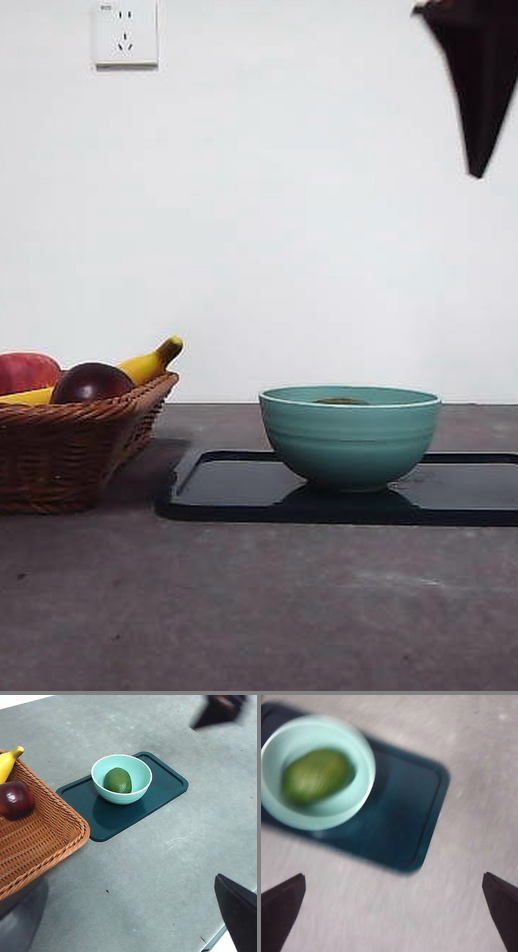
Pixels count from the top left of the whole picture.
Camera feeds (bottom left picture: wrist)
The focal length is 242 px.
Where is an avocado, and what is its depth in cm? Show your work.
Location: (118, 781)
Edges: (104, 780), (130, 780)
Size in the image = 130 - 104 = 26 px
True size: about 5.5 cm
Distance from the camera = focal length * true size / size in the image = 242 * 5.5 / 26 = 51.2 cm
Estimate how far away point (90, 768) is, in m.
0.57
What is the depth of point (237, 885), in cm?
10.7
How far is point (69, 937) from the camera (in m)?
0.34
